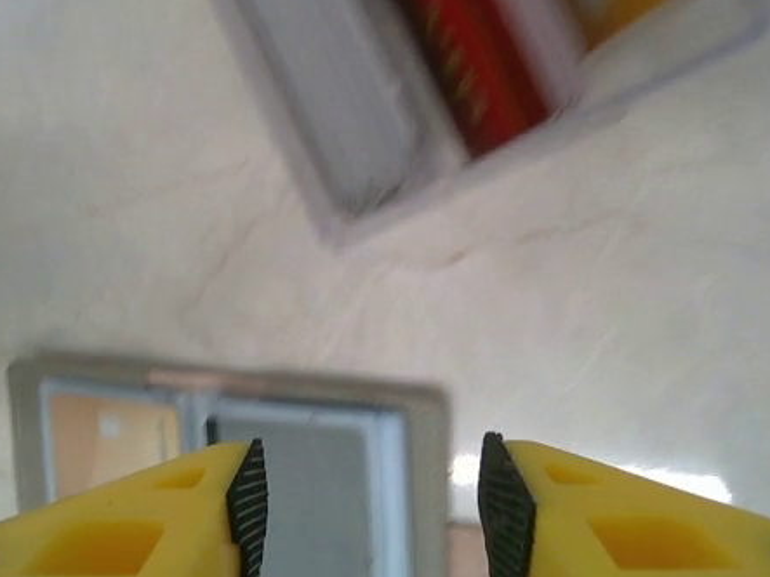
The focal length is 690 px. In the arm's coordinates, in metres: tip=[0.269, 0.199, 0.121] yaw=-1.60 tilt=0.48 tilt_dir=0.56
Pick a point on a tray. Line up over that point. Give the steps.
Tray: pixel (310, 44)
Where the gripper would land: (477, 312)
Error right in the image ≈ -0.028 m
Error up in the image ≈ 0.068 m
Image right, in the arm's axes = (cos(yaw), sin(yaw)) = (cos(-1.60), sin(-1.60)) = (-0.029, -1.000)
Image up, in the arm's axes = (-sin(yaw), cos(yaw)) = (1.000, -0.029)
Move = error right × image right + error up × image up = -0.028 × (-0.029, -1.000) + 0.068 × (1.000, -0.029) = (0.069, 0.026) m
New position = tip + move = (0.269, 0.199) + (0.069, 0.026) = (0.338, 0.225) m
Length of the move = √(0.069² + 0.026²) = 0.074 m
Already lined up (within 0.02 m)? 0.074 ≥ 0.02, so no
